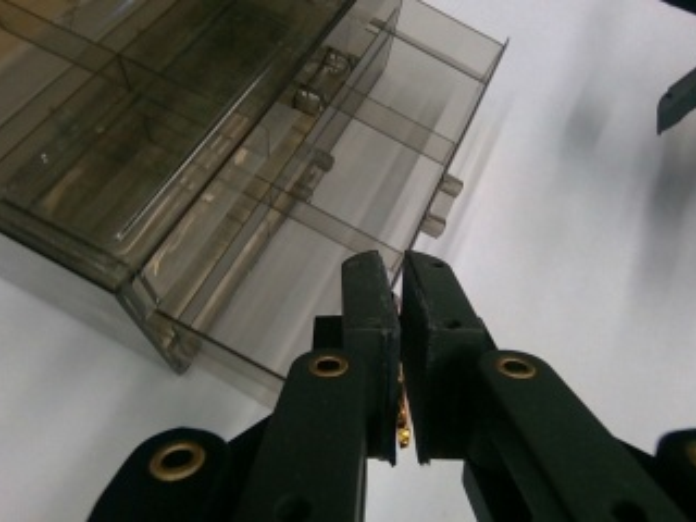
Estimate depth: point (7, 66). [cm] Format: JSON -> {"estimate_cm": 27.0}
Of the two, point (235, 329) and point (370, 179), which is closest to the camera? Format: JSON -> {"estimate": "point (235, 329)"}
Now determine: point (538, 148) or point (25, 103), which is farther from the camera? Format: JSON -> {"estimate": "point (538, 148)"}
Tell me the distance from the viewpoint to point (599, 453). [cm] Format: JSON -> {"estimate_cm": 5.3}
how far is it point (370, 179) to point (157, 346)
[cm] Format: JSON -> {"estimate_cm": 16.0}
